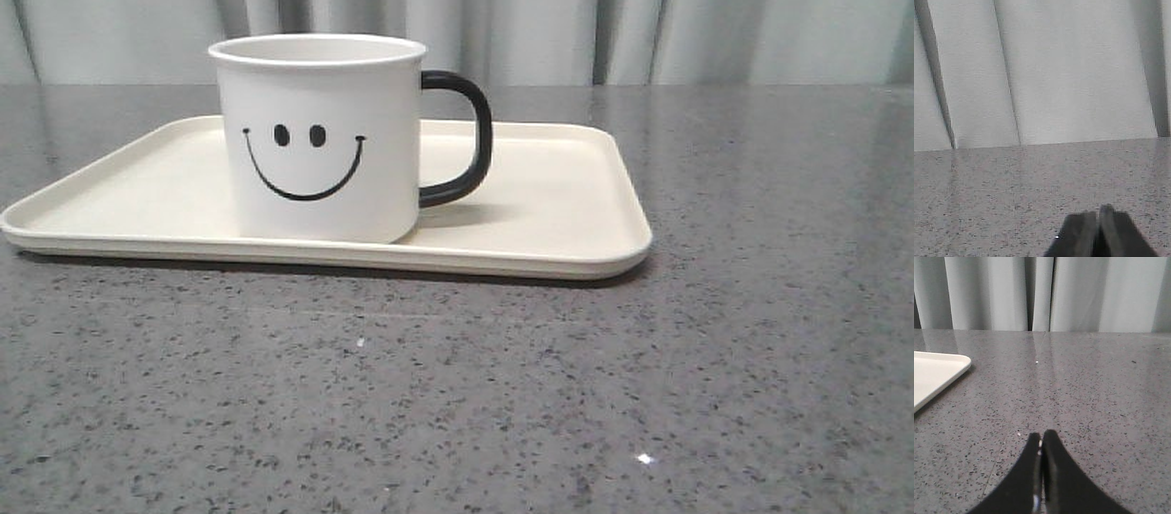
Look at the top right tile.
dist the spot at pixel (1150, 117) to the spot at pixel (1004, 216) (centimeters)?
29.3 cm
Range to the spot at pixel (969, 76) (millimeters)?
617 mm
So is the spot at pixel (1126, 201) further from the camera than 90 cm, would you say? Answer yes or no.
no
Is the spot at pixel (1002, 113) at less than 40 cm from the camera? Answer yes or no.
no
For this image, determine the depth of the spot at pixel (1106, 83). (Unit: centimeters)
61.6 cm
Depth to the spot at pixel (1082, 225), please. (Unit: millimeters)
110 mm
